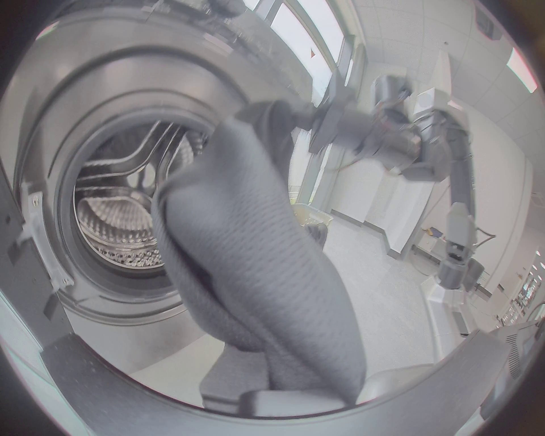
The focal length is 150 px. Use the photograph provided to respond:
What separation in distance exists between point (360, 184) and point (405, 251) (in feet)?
3.68

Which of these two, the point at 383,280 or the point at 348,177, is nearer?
the point at 383,280

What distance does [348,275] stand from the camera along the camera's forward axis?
95.9cm

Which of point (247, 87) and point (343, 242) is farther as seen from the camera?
point (343, 242)

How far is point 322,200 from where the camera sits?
2.08 meters

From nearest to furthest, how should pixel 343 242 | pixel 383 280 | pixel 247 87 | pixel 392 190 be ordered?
pixel 247 87 < pixel 383 280 < pixel 343 242 < pixel 392 190

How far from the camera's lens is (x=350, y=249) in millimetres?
1375

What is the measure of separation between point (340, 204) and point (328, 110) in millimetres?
2343

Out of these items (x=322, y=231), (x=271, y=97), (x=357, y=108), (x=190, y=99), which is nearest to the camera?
(x=357, y=108)

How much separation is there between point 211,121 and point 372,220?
2780 mm

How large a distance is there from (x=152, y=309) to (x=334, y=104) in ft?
1.41

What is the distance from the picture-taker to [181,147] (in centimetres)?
40.0

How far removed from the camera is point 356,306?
0.70 meters

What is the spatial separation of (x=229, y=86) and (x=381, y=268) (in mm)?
1618

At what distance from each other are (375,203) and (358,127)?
260.1cm

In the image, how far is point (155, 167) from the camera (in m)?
0.35

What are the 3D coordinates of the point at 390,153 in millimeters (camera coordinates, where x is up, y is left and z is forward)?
(78, -143, 139)

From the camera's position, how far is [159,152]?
0.34 m

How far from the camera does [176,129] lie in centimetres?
36.2

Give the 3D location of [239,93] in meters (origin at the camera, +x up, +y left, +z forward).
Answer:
(0.192, 0.049, 0.183)

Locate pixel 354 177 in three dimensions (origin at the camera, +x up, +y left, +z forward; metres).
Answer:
(0.603, -1.241, 1.986)

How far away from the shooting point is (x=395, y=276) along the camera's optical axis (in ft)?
3.56

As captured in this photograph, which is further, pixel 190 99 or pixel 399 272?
pixel 399 272
